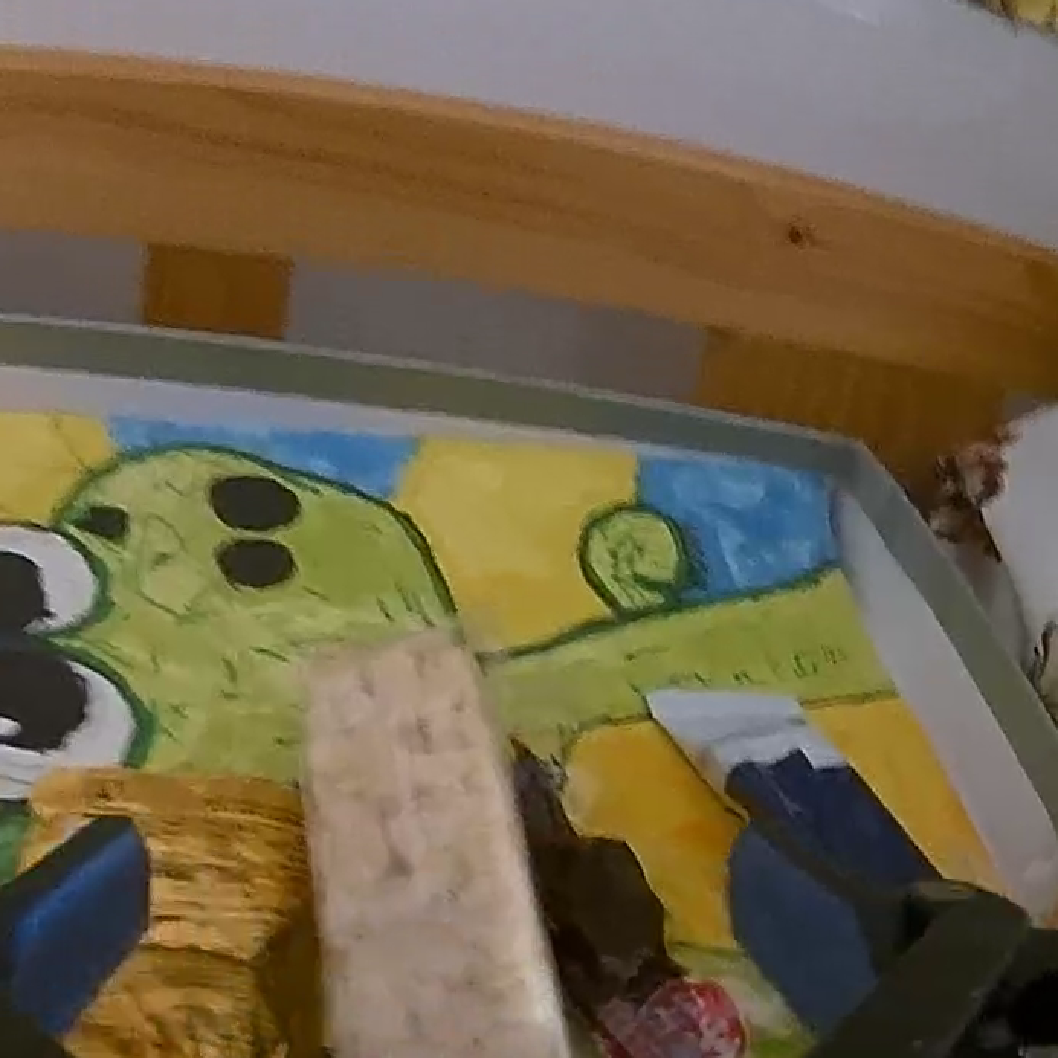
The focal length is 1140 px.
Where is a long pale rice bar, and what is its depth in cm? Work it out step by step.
Pixel: (412, 783)
Edges: (315, 902), (532, 882)
Size in pixels = sqrt((532 - 315)^2 + (902 - 882)^2) = 218 px
Actual size: about 3.7 cm
Distance = focal length * actual size / size in pixels = 1140 * 3.7 / 218 = 19.3 cm
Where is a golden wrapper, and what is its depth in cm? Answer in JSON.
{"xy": [200, 919], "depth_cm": 19.1}
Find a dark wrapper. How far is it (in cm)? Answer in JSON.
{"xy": [605, 903], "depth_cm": 21.5}
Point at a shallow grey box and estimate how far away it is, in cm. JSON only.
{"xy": [278, 362], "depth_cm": 31.4}
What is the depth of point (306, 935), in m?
0.195
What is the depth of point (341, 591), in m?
0.286
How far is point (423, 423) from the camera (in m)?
0.329
